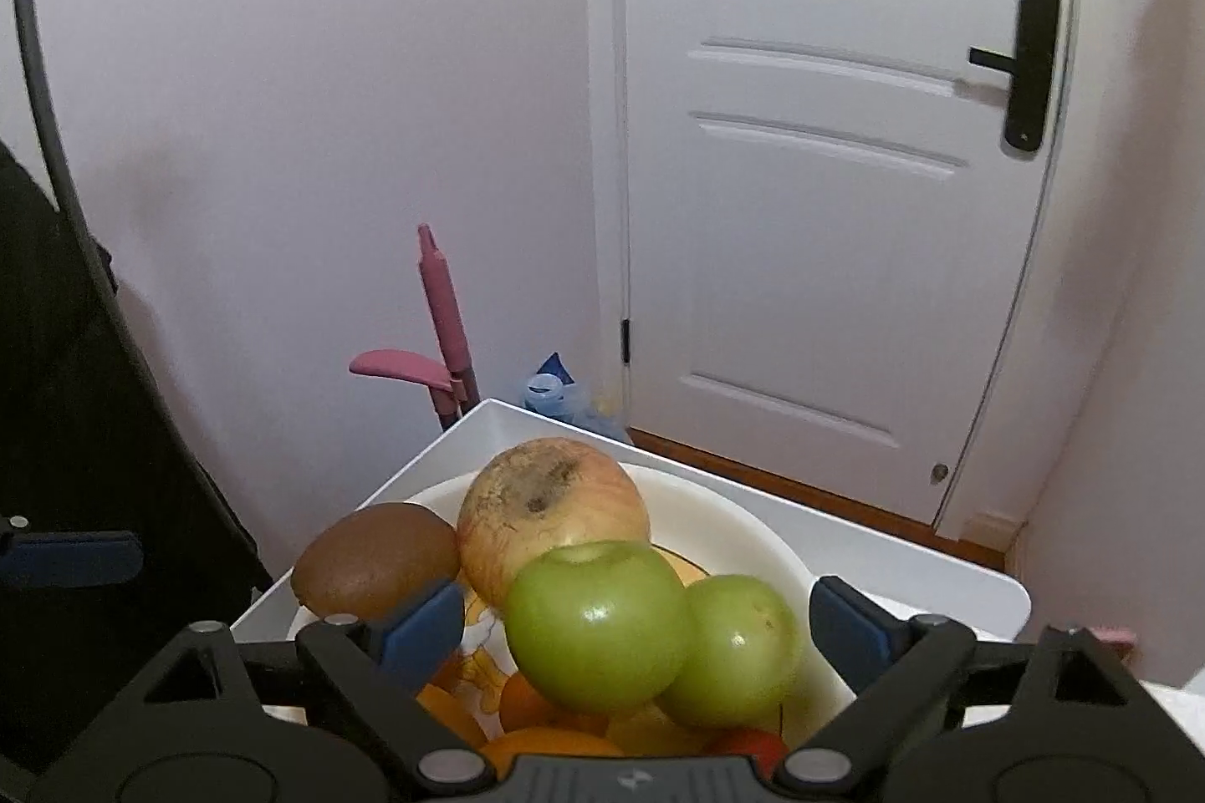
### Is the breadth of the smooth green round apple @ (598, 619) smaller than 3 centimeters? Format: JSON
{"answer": false}

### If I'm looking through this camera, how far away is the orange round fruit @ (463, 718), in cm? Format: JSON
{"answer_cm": 17}

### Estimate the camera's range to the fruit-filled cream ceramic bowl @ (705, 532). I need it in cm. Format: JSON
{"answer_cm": 26}

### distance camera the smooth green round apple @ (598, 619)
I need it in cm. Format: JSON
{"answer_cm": 15}

